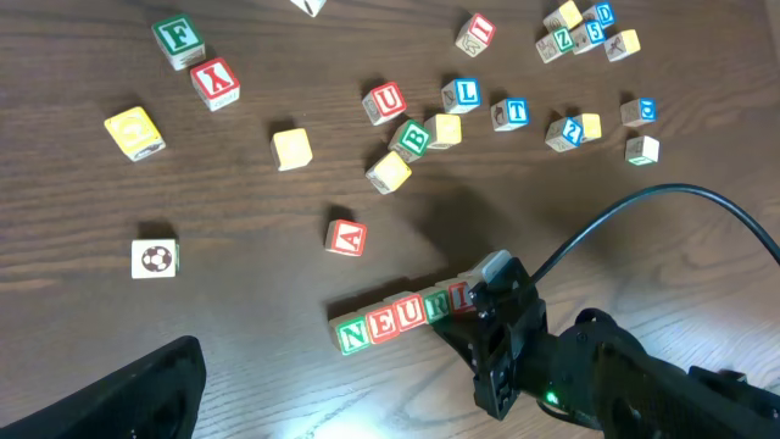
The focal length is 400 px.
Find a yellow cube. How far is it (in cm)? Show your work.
Position in the image: (290, 150)
Opposite edges: (286, 130), (295, 167)
Apparent size = √((295 − 286)² + (167 − 130)²) = 38 px
Physical size ≈ 3.4 cm
Depth = focal length × physical size ÷ apparent size = 400 × 3.4 ÷ 38 = 35.8 cm
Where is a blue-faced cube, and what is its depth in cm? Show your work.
Position in the image: (461, 96)
Opposite edges: (443, 95), (480, 95)
Apparent size = 480 − 443 = 37 px
Physical size ≈ 4.2 cm
Depth = focal length × physical size ÷ apparent size = 400 × 4.2 ÷ 37 = 45.4 cm
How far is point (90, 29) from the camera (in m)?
0.339
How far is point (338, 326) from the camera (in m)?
0.368
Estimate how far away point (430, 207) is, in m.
0.447
